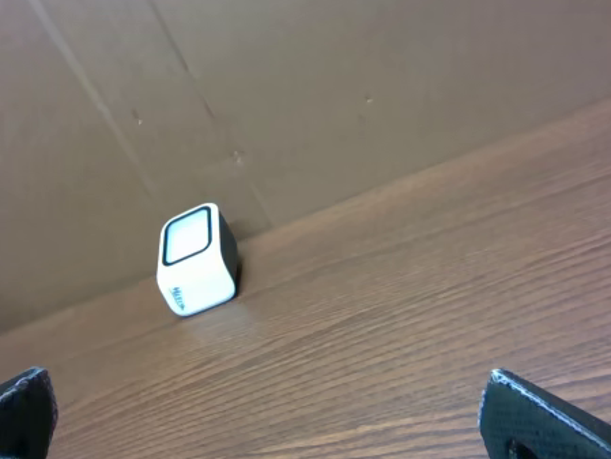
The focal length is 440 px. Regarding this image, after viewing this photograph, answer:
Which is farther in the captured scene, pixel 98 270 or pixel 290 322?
pixel 98 270

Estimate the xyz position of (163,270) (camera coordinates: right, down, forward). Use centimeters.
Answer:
(-17.4, 5.0, 52.8)

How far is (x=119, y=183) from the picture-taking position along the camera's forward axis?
0.65 meters

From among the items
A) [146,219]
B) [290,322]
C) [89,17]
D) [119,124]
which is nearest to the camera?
[290,322]

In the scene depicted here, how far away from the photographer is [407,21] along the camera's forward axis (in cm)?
53.4

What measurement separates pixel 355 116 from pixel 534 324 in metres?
0.36

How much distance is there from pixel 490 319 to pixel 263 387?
190 mm

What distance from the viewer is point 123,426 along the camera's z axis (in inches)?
16.09

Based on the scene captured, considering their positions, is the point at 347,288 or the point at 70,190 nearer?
the point at 347,288

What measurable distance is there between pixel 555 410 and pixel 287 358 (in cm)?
33.7

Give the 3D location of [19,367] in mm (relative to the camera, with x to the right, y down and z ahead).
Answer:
(-432, 208, 626)

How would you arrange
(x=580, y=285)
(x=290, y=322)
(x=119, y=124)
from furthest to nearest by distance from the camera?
1. (x=119, y=124)
2. (x=290, y=322)
3. (x=580, y=285)

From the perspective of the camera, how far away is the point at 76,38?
55.3 cm

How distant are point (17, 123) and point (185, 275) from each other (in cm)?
36.7

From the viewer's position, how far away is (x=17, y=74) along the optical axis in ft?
1.90

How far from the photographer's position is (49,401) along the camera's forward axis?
8.9 centimetres

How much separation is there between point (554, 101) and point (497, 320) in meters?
0.37

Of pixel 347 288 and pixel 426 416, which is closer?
pixel 426 416

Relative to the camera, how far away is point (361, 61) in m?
0.56

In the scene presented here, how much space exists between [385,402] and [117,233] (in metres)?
0.54

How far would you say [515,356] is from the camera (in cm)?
30.6

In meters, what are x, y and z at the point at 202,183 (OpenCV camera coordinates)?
(-0.154, -0.069, 0.645)

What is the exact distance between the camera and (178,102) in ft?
1.93
